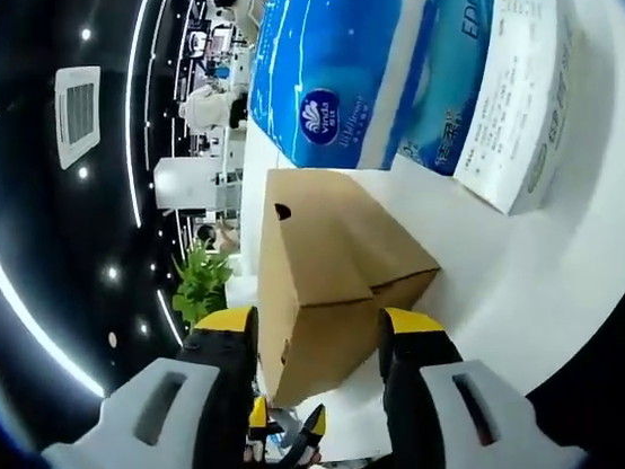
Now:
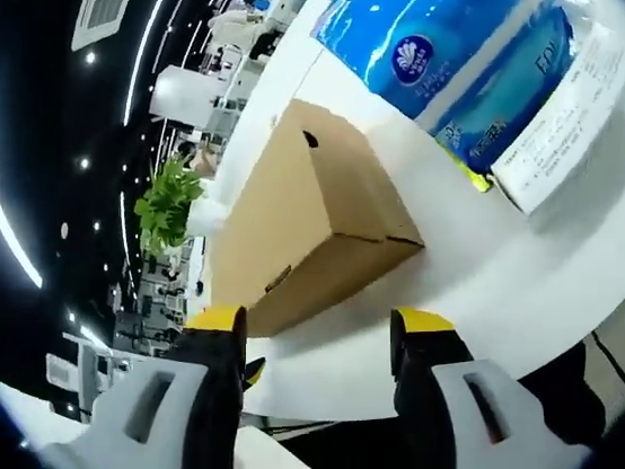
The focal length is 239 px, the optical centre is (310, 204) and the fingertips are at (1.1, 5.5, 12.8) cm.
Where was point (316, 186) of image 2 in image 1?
[286, 260]
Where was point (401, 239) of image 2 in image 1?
[406, 276]
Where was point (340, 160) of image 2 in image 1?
[318, 219]
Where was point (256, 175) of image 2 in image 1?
[262, 247]
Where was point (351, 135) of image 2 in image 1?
[333, 184]
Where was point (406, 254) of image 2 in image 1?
[425, 281]
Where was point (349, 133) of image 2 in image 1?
[330, 183]
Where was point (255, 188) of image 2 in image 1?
[264, 261]
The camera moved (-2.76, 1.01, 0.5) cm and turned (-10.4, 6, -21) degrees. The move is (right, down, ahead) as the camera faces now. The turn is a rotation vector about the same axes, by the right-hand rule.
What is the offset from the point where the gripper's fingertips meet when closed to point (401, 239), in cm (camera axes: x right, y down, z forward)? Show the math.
In image 1: (406, 276)
Lens distortion: small
Corrected for the turn = (406, 276) rotated by (10.4, -6, 21) degrees = (353, 253)
Shift in x = 353 - 401 = -48 px
Pixels from centre = 353 - 310 = 43 px
Depth = (focal length × move right - pixels from centre × move ahead) / shift = (239 × (-2.76) - 43 × 0.5) / (-48) = (-659.64 - 21.5) / (-48) = -681.14 / (-48) = 14.2 cm
Right of the camera ≈ 5.7 cm
Down from the camera ≈ 2.2 cm
From the fingertips = (right, down, depth) - fingertips = (5.7, 2.2, 14.2) - (1.1, 5.5, 12.8) = (4.6, -3.3, 1.4) cm
Would the fingertips close on that exact spot? no
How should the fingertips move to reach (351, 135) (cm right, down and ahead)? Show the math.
In image 1: (333, 184)
Lens distortion: small
Corrected for the turn = (333, 184) rotated by (10.4, -6, 21) degrees = (322, 146)
Shift in x = 322 - 351 = -29 px
Pixels from centre = 322 - 310 = 12 px
Depth = (focal length × move right - pixels from centre × move ahead) / shift = (239 × (-2.76) - 12 × 0.5) / (-29) = (-659.64 - 6) / (-29) = -665.64 / (-29) = 23.0 cm
Right of the camera ≈ 4.1 cm
Down from the camera ≈ -6.9 cm
From the fingertips = (right, down, depth) - fingertips = (4.1, -6.9, 23.0) - (1.1, 5.5, 12.8) = (3.0, -12.4, 10.2) cm
Would the fingertips close on that exact spot? no
